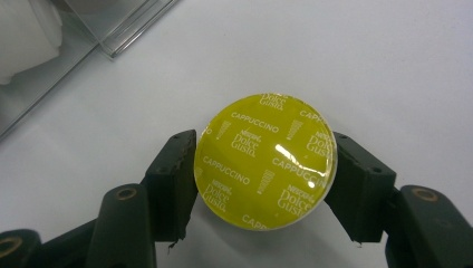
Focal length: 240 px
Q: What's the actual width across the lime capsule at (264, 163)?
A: approx. 5 centimeters
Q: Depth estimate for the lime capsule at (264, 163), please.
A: approx. 8 centimeters
